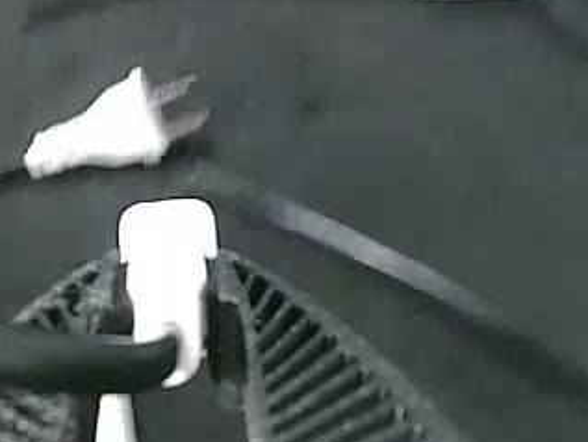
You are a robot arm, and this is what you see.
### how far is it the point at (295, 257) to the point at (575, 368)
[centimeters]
Around 7.7 cm, point to point.

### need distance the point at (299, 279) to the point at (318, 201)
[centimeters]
It's about 2.5 cm.

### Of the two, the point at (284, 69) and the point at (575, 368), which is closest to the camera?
The point at (575, 368) is nearer.

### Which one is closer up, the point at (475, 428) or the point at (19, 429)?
The point at (19, 429) is closest.

